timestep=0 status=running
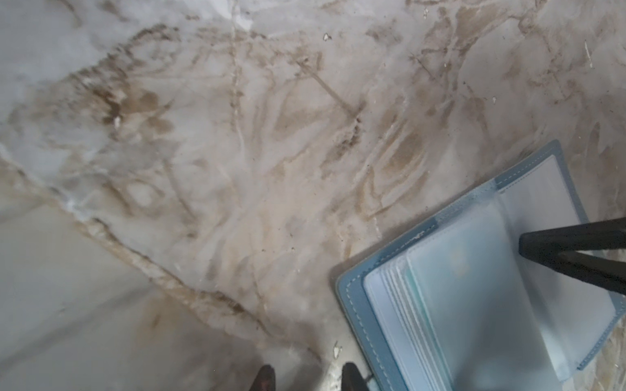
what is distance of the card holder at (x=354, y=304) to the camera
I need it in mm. 103 millimetres
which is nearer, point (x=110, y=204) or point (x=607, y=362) Point (x=110, y=204)
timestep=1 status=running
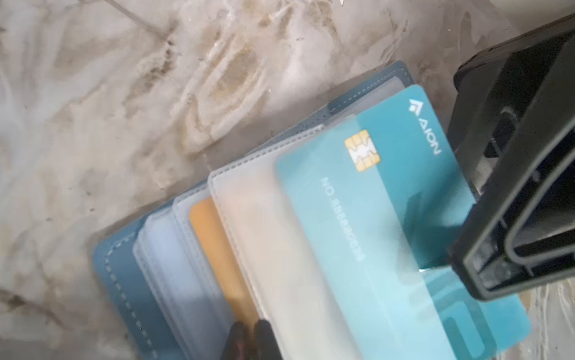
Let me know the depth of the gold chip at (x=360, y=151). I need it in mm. 105 millimetres
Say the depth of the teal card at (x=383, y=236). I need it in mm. 106 millimetres
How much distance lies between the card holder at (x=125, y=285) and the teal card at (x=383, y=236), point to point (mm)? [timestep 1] 79 millimetres
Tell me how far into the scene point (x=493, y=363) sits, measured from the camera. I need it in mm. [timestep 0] 116 millimetres
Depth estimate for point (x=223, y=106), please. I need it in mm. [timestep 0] 109 millimetres
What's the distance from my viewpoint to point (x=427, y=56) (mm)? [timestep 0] 152 millimetres
